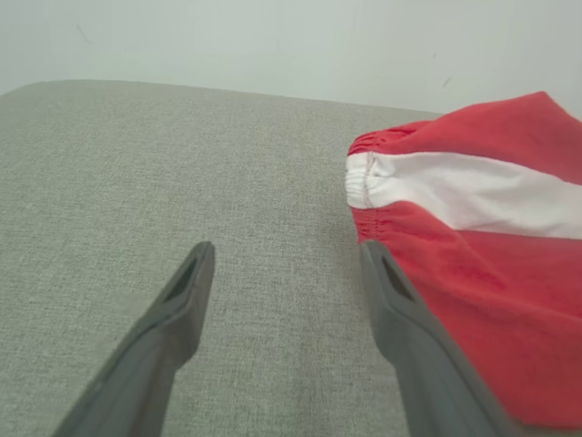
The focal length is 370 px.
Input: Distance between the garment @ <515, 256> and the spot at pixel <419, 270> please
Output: 1.9 inches
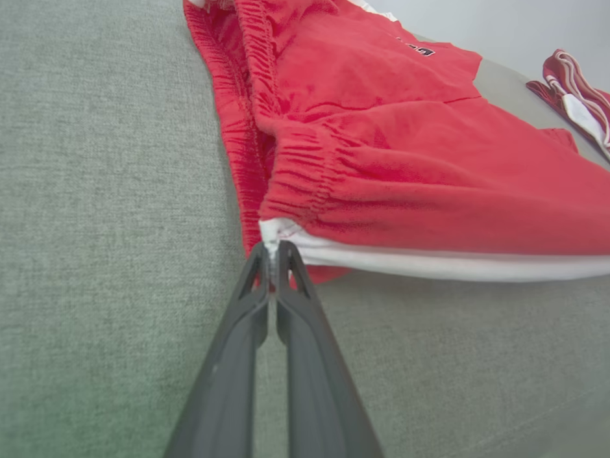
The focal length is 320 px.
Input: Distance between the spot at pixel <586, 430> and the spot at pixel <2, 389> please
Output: 10.4 inches
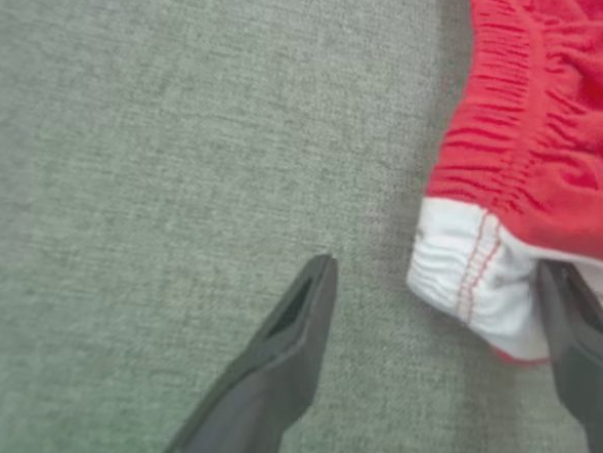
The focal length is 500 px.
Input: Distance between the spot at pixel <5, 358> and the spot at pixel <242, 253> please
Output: 1.8 inches
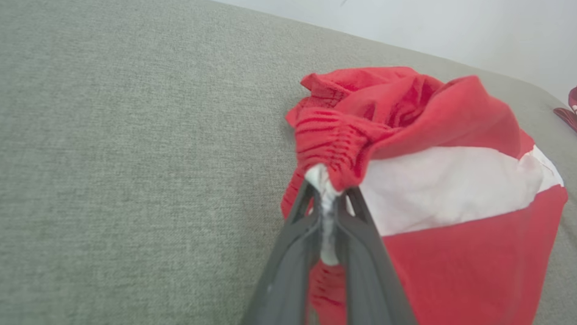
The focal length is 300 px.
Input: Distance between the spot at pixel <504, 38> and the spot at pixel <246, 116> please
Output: 29.3 inches
